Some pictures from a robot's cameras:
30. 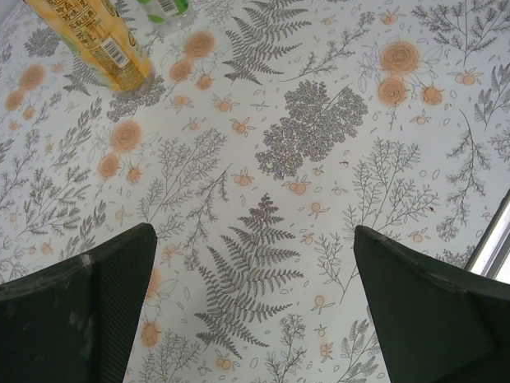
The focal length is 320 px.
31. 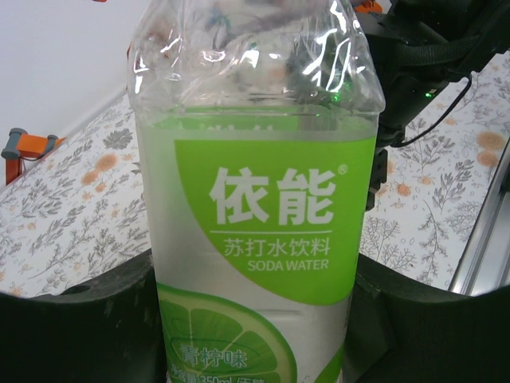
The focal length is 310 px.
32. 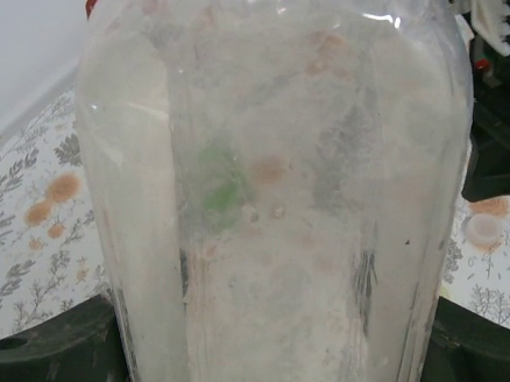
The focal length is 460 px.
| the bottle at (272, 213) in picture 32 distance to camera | 6.6 centimeters. |
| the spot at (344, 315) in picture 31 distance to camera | 8.2 centimeters. |
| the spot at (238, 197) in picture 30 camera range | 34.2 centimeters. |
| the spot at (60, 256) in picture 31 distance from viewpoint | 48.2 centimeters. |
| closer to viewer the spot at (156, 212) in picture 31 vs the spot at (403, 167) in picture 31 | The spot at (156, 212) in picture 31. |
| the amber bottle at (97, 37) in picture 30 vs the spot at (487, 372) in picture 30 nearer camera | The spot at (487, 372) in picture 30. |
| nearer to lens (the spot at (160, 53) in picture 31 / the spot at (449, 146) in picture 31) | The spot at (160, 53) in picture 31. |
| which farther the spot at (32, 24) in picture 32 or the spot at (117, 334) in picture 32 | The spot at (32, 24) in picture 32. |
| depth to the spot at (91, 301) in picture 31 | 5.9 centimeters. |
